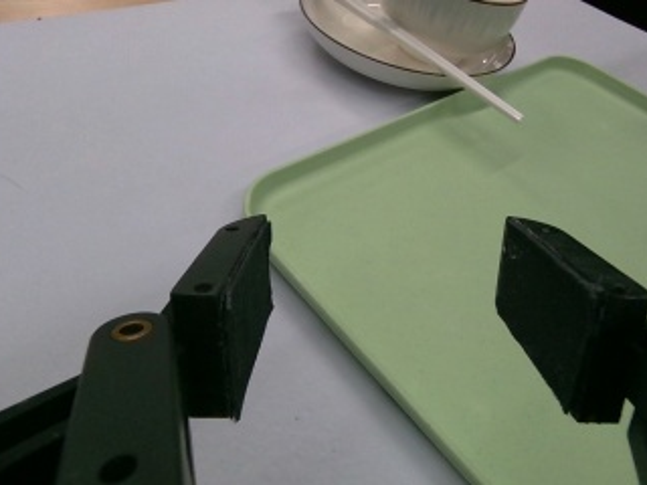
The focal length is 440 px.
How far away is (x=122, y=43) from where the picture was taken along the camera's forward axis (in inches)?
12.98

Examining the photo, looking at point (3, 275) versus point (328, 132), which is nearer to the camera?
point (3, 275)

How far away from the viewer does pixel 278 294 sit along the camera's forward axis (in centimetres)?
20.9

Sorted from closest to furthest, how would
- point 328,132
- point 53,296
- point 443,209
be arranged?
point 53,296, point 443,209, point 328,132

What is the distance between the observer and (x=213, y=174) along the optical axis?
25.5 cm

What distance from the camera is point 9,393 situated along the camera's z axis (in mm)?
165

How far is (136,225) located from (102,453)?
190 mm

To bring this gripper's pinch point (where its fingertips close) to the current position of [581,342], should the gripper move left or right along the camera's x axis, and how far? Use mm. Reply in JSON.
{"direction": "right", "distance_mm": 29}

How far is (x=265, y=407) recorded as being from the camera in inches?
6.90

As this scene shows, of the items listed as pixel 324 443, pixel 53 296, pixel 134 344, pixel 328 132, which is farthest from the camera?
pixel 328 132

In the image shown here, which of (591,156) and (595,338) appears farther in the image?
(591,156)

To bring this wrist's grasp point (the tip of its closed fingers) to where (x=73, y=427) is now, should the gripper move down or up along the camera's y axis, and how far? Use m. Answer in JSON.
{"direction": "down", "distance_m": 0.020}

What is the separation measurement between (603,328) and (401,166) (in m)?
0.216

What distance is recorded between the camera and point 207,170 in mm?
256

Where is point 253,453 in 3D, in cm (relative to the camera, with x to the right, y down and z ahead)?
(-2.6, 7.8, 16.3)

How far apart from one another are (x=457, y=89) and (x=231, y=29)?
0.192 meters

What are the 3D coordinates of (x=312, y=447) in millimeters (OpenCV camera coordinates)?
(-4, 78, 167)

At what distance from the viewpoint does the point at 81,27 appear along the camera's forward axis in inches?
13.26

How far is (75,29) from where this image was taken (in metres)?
0.334

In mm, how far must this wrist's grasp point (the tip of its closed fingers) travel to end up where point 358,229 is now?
126

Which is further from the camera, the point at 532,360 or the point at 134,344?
the point at 532,360

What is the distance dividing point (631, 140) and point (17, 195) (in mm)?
426

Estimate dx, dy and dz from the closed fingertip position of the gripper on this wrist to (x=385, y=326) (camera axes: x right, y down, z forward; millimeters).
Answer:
(14, 36, 89)

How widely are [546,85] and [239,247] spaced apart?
1.275 feet

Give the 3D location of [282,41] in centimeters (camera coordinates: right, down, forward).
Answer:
(-3.4, -16.7, 36.4)

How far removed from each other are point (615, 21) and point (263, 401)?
591 mm

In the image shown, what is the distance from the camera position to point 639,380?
68 mm
